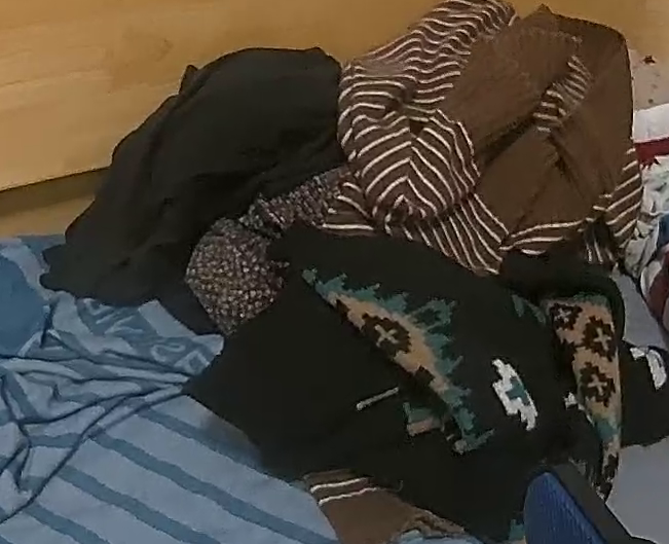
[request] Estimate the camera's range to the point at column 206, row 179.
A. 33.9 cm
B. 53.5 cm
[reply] B.
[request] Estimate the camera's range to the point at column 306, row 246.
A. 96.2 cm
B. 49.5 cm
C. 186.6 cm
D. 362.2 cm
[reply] B.
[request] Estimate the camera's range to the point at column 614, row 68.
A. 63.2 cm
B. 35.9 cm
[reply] A.
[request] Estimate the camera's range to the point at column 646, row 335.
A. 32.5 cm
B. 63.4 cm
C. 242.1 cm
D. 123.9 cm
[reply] B.
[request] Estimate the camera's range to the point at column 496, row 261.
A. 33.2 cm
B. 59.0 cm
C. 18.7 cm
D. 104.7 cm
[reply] B.
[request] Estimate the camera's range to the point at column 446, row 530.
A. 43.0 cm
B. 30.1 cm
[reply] A.
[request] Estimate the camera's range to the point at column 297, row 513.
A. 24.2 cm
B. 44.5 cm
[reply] B.
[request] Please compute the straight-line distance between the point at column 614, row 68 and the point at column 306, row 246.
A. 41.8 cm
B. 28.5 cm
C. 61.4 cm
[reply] A.
